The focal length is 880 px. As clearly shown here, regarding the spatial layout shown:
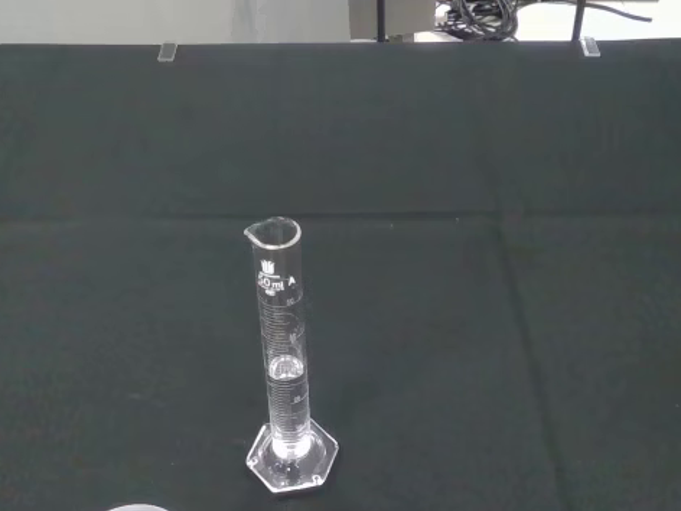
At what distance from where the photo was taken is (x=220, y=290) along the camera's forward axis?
0.731 metres

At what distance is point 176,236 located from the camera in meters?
0.785

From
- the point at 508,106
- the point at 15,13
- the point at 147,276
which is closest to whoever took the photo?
the point at 147,276

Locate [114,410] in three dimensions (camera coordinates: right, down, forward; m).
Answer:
(-0.161, 0.111, 0.637)

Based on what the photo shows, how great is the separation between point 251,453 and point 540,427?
0.203m

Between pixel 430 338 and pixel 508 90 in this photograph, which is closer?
pixel 430 338

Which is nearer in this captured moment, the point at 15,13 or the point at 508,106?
the point at 508,106

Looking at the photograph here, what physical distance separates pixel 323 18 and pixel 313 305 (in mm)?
1699

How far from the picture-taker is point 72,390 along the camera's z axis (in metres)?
0.652

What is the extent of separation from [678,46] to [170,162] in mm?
619

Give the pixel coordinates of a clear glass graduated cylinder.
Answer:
[283,361]

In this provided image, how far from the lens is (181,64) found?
3.356 feet

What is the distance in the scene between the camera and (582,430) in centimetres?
62.0

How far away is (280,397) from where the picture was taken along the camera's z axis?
21.55 inches

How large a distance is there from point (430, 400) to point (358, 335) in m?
0.084

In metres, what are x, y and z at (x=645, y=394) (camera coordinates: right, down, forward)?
(0.224, 0.102, 0.644)

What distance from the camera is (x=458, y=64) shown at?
1020 mm

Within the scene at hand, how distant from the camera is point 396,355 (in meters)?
0.674
